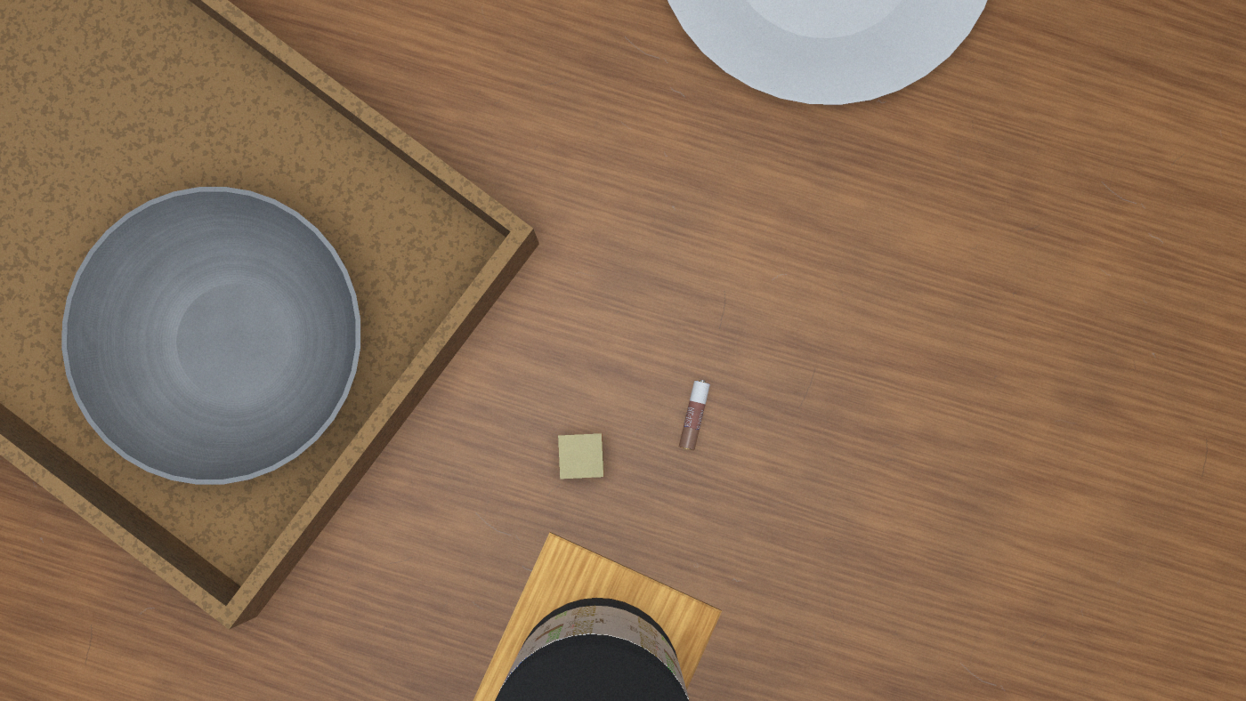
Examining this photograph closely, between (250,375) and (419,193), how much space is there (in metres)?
0.160

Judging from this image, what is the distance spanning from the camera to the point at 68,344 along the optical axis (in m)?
1.002

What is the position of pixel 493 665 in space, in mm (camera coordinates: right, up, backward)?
(-59, -144, -752)

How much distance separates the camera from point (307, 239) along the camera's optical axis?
1023mm

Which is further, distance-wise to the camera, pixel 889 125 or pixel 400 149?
pixel 889 125

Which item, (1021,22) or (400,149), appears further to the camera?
(1021,22)

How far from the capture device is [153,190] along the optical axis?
1069mm

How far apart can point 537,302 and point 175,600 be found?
0.300m

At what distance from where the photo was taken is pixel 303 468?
1059 millimetres

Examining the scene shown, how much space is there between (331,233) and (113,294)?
0.462 feet

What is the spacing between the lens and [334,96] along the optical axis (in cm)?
100.1

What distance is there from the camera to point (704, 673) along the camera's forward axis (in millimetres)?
1054

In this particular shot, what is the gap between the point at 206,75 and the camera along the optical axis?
107.4cm

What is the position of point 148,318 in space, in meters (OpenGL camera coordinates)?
(-0.303, 0.020, -1.053)

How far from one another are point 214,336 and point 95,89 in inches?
7.10

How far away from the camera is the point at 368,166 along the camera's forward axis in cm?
107.1

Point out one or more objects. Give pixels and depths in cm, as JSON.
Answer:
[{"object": "cube", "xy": [580, 455], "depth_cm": 103.5}, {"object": "bowl", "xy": [211, 335], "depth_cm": 106.0}]
